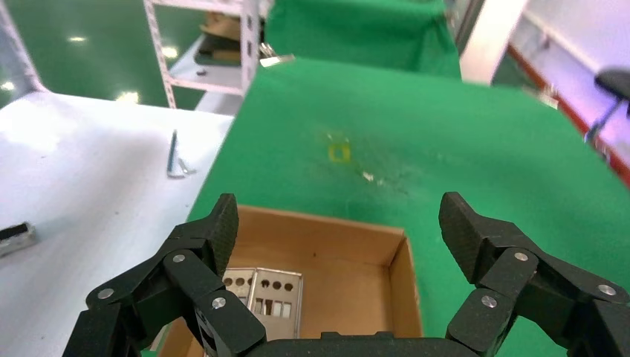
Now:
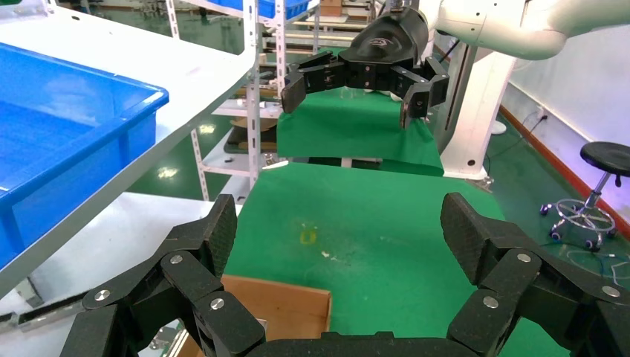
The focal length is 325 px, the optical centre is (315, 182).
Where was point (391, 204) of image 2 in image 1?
[439, 113]
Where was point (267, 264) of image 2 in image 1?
[287, 190]
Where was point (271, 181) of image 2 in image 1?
[274, 78]
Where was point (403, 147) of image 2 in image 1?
[420, 56]
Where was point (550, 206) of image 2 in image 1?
hidden
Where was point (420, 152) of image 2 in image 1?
[439, 63]
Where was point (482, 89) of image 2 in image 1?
out of view
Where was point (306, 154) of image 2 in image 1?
hidden
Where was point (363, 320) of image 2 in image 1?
[441, 270]
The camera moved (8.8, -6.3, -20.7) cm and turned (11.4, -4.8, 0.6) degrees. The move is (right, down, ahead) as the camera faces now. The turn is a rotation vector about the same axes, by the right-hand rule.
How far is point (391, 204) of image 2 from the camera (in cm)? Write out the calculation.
Match in image 1: (439, 113)
Lens distortion: small
Without the rotation = (439, 113) rotated by (-11.4, 4.8, -0.6) degrees = (468, 176)
Shift in x = 468 − 391 = 77 px
Pixels from centre = 468 − 315 = 153 px
Depth = (focal length × move right − pixels from centre × move ahead) / shift = (325 × 8.8 − 153 × (-20.7)) / 77 = (2860 − (-3167.1)) / 77 = 6027.1 / 77 = 78.3 cm
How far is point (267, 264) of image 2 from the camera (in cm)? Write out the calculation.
Match in image 1: (287, 190)
Lens distortion: small
Without the rotation = (287, 190) rotated by (-11.4, 4.8, -0.6) degrees = (314, 256)
Shift in x = 314 − 267 = 47 px
Pixels from centre = 314 − 315 = -1 px
Depth = (focal length × move right − pixels from centre × move ahead) / shift = (325 × 8.8 − (-1) × (-20.7)) / 47 = (2860 − 20.7) / 47 = 2839.3 / 47 = 60.4 cm
